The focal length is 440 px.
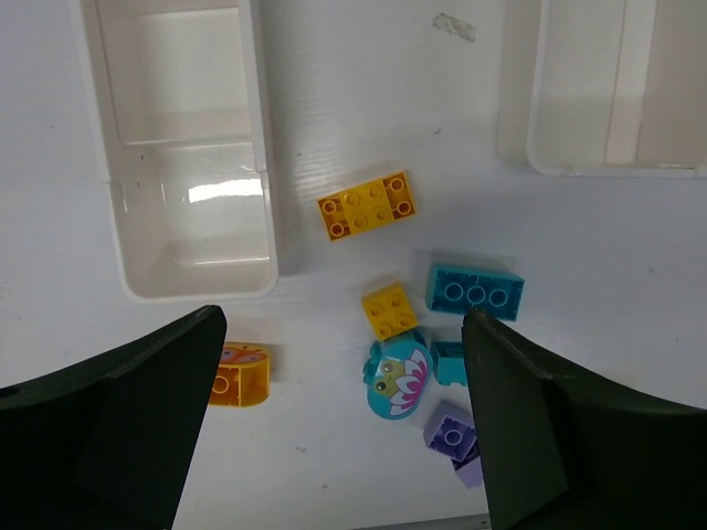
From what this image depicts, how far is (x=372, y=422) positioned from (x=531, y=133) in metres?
0.244

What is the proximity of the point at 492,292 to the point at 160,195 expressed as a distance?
0.243m

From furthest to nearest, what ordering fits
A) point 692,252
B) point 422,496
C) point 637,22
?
point 422,496
point 692,252
point 637,22

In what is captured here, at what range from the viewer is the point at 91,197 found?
31.1cm

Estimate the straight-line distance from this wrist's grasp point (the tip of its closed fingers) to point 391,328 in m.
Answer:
0.167

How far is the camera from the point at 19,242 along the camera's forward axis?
31.8 cm

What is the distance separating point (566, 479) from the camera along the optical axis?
6.9 centimetres

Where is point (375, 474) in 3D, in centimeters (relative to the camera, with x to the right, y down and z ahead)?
(1.8, 17.0, 35.8)

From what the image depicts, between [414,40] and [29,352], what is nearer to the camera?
[414,40]

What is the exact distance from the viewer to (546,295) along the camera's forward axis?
0.326 metres

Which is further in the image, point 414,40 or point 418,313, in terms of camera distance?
point 418,313

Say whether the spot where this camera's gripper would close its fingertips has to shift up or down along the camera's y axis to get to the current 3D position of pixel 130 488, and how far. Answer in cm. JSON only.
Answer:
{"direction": "down", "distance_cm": 3.1}

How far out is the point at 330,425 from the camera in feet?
1.145

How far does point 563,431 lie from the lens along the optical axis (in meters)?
0.070

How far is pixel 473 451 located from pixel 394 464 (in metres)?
0.066

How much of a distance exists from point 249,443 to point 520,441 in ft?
1.009

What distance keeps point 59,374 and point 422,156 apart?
0.859ft

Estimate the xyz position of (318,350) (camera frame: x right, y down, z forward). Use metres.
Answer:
(-0.027, 0.063, 0.335)

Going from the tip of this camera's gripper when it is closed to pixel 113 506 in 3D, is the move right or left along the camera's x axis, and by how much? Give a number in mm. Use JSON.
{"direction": "left", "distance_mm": 43}

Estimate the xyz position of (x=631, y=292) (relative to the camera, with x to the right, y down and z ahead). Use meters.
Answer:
(0.210, 0.017, 0.325)

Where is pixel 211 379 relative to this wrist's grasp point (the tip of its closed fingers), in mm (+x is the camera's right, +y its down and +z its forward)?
(-40, 19, -8)

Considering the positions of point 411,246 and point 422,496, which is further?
point 422,496

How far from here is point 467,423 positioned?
0.323 m

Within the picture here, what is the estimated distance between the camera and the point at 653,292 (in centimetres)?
32.5

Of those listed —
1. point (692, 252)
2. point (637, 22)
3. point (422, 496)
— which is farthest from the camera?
point (422, 496)

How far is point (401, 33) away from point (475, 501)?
369 mm

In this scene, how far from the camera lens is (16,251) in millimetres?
320
